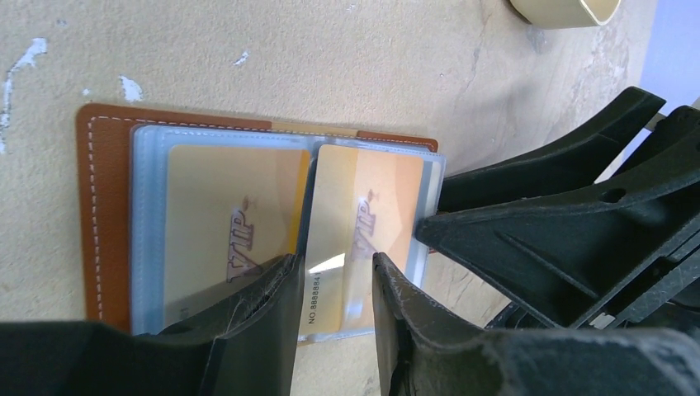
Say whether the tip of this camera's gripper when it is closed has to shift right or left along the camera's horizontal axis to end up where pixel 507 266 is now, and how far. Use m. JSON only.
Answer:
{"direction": "right", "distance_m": 0.079}

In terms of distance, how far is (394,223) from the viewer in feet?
0.57

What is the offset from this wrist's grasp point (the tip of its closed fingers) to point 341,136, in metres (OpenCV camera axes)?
(0.001, -0.054, 0.011)

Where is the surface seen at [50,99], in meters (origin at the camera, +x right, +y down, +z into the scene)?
(-0.080, -0.027, 0.092)

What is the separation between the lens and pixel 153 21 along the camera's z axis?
0.10 m

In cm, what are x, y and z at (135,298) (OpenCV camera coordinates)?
(-7.1, 3.1, 11.4)

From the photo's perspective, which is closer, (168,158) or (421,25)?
(168,158)

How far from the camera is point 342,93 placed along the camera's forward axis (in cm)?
15.5

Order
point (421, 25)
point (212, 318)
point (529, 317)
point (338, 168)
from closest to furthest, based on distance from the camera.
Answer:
point (212, 318)
point (338, 168)
point (421, 25)
point (529, 317)

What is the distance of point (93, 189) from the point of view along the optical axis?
0.10 meters

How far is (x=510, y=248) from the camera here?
162 millimetres

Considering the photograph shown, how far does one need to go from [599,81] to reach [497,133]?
0.728ft

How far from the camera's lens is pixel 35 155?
93mm

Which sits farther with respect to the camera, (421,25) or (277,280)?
(421,25)

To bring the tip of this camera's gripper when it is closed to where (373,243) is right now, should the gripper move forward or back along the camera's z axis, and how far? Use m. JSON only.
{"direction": "forward", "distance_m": 0.021}

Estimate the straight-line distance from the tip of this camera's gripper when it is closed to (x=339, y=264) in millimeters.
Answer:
13

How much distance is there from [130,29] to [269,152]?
0.179ft

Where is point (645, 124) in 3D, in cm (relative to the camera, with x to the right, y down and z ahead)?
(14.2, -3.8, 17.1)

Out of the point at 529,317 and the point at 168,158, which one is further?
the point at 529,317

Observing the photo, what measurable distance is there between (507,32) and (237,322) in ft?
0.80

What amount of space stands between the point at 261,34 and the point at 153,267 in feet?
0.29

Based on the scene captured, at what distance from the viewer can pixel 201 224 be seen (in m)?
0.12

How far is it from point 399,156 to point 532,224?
66 mm

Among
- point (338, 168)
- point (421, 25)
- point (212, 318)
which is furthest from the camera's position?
point (421, 25)

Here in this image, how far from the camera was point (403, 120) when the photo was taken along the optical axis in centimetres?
18.5

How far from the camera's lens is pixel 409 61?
0.584ft

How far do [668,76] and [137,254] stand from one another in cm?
66.1
